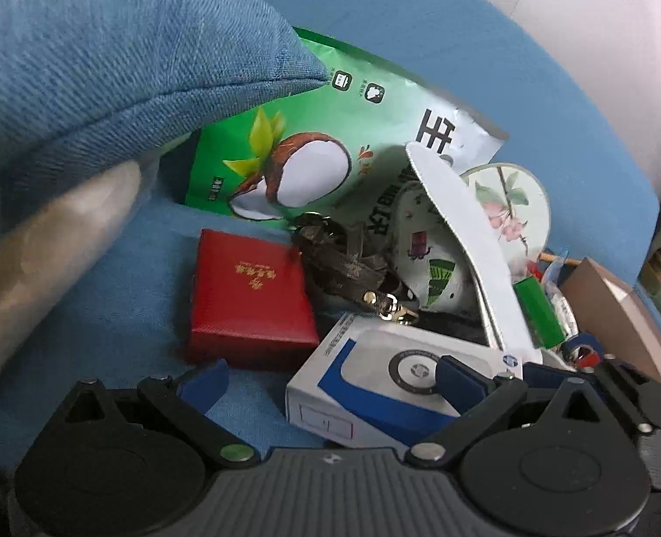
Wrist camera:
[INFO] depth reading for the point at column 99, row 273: 7 inches
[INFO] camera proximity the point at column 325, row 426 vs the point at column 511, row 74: the point at column 325, row 426
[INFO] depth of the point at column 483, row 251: 9 inches
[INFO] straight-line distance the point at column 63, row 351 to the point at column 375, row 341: 7 inches
